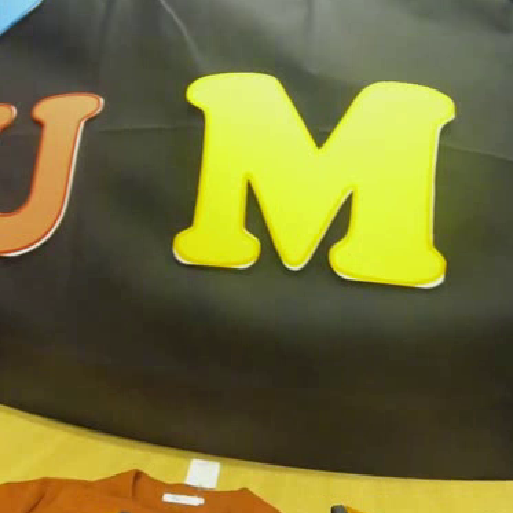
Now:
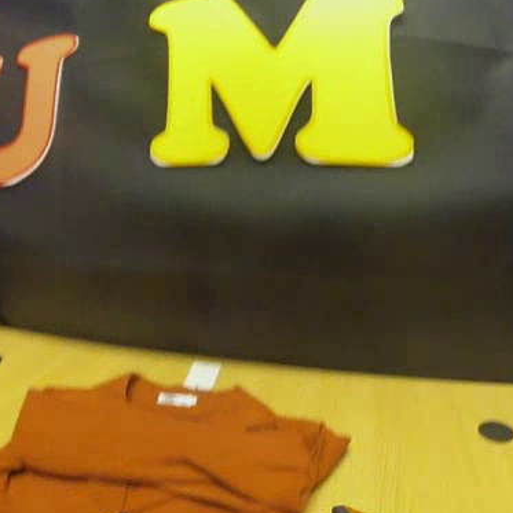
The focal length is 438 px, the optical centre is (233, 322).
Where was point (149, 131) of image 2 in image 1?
[172, 221]
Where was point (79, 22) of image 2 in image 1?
[105, 79]
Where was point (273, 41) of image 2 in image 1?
[317, 140]
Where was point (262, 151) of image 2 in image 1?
[293, 262]
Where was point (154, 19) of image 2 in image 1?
[193, 94]
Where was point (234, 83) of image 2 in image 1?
[272, 181]
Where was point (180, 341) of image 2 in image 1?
[178, 437]
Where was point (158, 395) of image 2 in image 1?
[164, 493]
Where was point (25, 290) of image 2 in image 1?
[11, 365]
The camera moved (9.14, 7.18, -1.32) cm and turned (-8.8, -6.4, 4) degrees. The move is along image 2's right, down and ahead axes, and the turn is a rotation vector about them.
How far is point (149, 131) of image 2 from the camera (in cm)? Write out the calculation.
Same point in image 1: (172, 221)
Lens distortion: too large to triangulate
Depth ≈ 57.7 cm
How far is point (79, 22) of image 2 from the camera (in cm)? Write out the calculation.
Same point in image 1: (105, 79)
Lens distortion: too large to triangulate
Depth ≈ 53.2 cm
